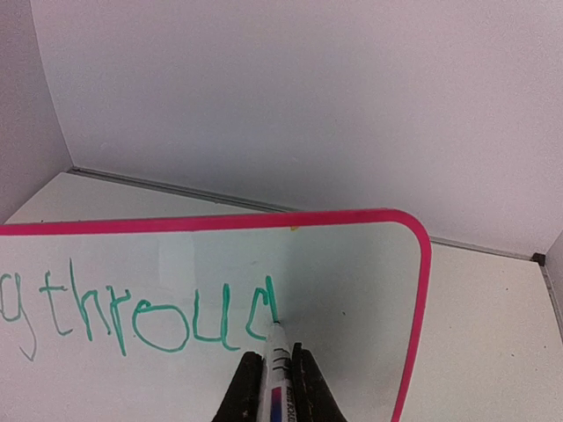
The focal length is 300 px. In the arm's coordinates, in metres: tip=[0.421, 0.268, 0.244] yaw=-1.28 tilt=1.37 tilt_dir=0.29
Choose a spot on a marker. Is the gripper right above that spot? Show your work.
Marker: pixel (276, 406)
Going straight down, the gripper lands at: (281, 363)
Error right in the picture ≈ -0.001 m
Error up in the picture ≈ -0.022 m
Picture right, in the arm's axes = (cos(yaw), sin(yaw)) = (cos(-1.28), sin(-1.28)) = (0.287, -0.958)
Picture up, in the arm's axes = (-sin(yaw), cos(yaw)) = (0.958, 0.287)
Move = error right × picture right + error up × picture up = -0.001 × (0.287, -0.958) + (-0.022) × (0.958, 0.287) = (-0.021, -0.005) m
New position = tip + move = (0.421, 0.268) + (-0.021, -0.005) = (0.400, 0.263) m
Length of the move = √((-0.021)² + (-0.005)²) = 0.022 m
Lined up (within 0.02 m)? 0.022 ≥ 0.02, so no
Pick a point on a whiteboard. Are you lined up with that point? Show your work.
Whiteboard: pixel (129, 321)
Going straight down, the gripper lands at: (281, 363)
Error right in the picture ≈ -0.073 m
Error up in the picture ≈ 0.027 m
Picture right, in the arm's axes = (cos(yaw), sin(yaw)) = (cos(-1.28), sin(-1.28)) = (0.287, -0.958)
Picture up, in the arm's axes = (-sin(yaw), cos(yaw)) = (0.958, 0.287)
Move = error right × picture right + error up × picture up = -0.073 × (0.287, -0.958) + 0.027 × (0.958, 0.287) = (0.005, 0.078) m
New position = tip + move = (0.421, 0.268) + (0.005, 0.078) = (0.426, 0.346) m
Length of the move = √(0.005² + 0.078²) = 0.078 m
Lined up (within 0.02 m)? 0.078 ≥ 0.02, so no
